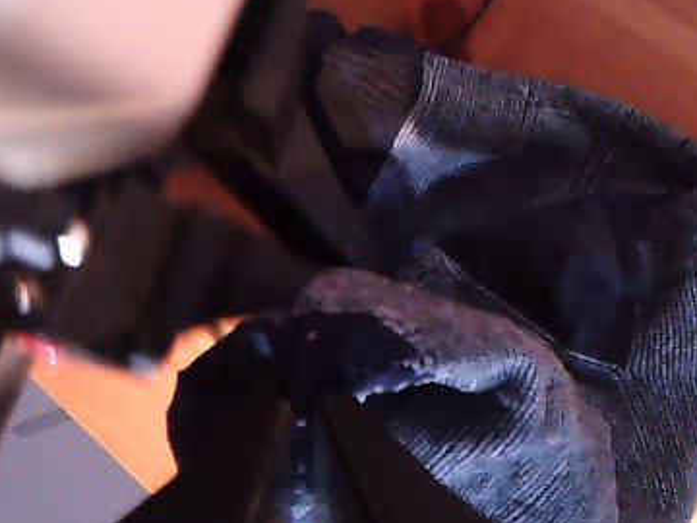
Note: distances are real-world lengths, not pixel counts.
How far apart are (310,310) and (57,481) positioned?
17.3cm

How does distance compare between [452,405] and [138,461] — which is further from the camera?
[138,461]

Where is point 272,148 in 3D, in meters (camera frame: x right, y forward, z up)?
(-0.014, 0.160, 0.021)

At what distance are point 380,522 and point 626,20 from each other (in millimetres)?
140

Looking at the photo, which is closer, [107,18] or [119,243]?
[107,18]

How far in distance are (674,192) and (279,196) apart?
0.082m

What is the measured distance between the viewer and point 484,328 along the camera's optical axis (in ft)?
0.472

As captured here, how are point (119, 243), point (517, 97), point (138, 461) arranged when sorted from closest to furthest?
point (119, 243) < point (517, 97) < point (138, 461)

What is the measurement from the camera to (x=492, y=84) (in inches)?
7.70

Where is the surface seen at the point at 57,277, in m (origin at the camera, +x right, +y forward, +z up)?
(-0.043, 0.127, -0.002)

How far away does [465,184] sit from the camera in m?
0.202

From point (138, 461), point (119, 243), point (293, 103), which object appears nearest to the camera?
point (119, 243)

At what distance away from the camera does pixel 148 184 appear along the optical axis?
135mm

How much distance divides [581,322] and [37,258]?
0.111m

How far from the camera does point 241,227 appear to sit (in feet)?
0.503

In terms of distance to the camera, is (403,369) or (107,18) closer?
(107,18)

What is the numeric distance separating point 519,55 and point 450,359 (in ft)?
0.303

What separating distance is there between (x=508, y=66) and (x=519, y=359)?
0.084m

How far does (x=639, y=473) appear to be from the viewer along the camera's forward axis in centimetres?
18.3

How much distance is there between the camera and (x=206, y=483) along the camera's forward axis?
0.314ft

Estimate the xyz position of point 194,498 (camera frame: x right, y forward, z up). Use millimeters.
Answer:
(-16, 92, -25)

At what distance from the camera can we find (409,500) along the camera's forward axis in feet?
0.306

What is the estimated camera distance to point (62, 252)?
4.97 inches
